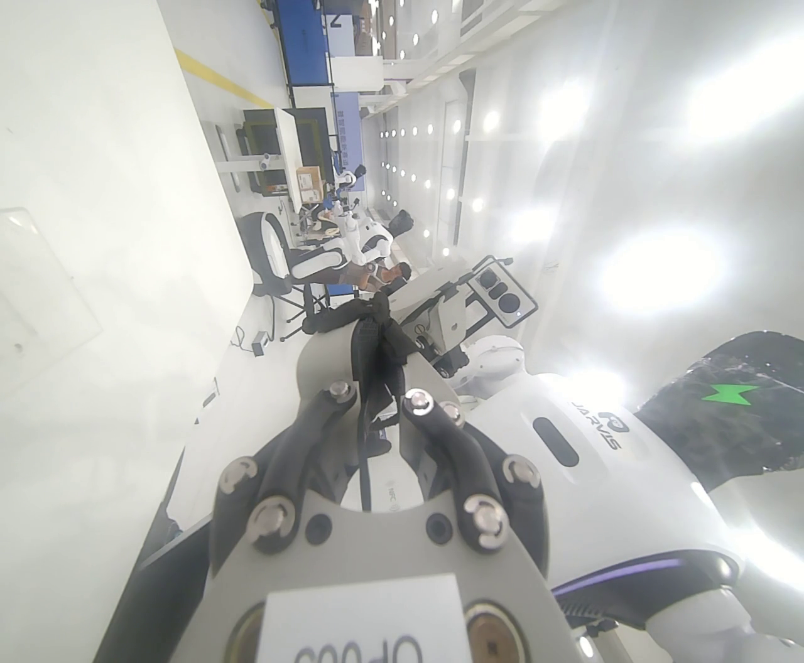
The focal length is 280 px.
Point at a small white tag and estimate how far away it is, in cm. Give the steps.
Position in the image: (409, 620)
Opposite edges: (264, 618), (463, 618)
Span in pixels = 463 − 264 = 199 px
Real span ≈ 3.4 cm
Depth = focal length × real span / span in pixels = 280 × 3.4 / 199 = 4.8 cm
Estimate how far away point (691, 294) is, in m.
2.696
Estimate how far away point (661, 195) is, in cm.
275.2
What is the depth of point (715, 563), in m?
0.286
